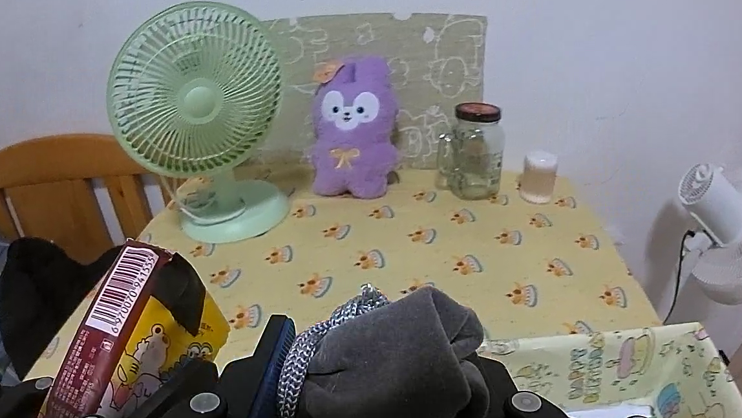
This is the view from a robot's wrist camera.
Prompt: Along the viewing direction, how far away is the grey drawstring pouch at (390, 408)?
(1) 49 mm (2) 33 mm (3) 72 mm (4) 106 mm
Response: 3

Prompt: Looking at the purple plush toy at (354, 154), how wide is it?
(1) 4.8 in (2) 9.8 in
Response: 1

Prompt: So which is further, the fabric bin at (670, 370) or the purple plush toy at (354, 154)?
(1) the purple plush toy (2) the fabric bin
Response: 1

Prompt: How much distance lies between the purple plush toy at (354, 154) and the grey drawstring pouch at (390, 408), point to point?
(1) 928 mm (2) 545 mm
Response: 2

